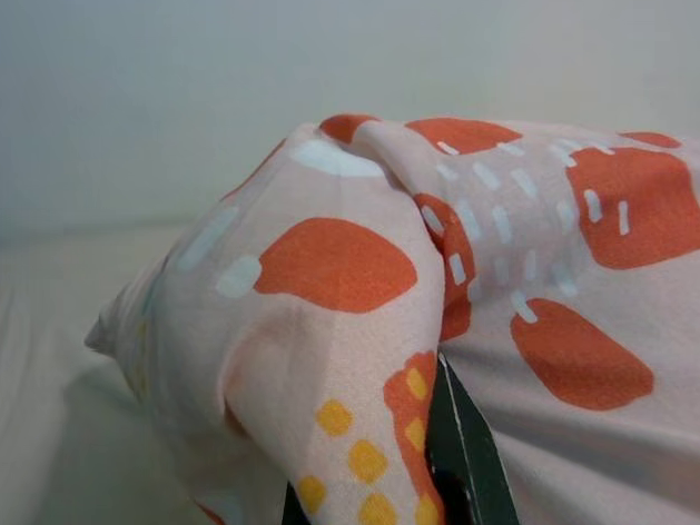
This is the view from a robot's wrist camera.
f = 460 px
[request] For the surface at x=599, y=416 and the surface at x=654, y=217, which is farther from the camera?
[reply] the surface at x=654, y=217
[request] what's the real distance the surface at x=479, y=200 to the surface at x=634, y=256
[reply] 49 mm
[request] distance camera the surface at x=681, y=382
[reply] 97 mm
[request] How far into the scene is the surface at x=479, y=200, counting from the camera?
[reply] 101 mm
[request] Estimate the true distance between the surface at x=599, y=416 and the surface at x=509, y=270.
[reply] 37 mm
[request] Is the camera more than 300 mm away from the surface at x=634, y=256?
[reply] no
[request] Camera distance of the surface at x=509, y=270?
[reply] 107 mm
[request] Compute the depth of the surface at x=452, y=336 in camera coordinates.
[reply] 111 mm
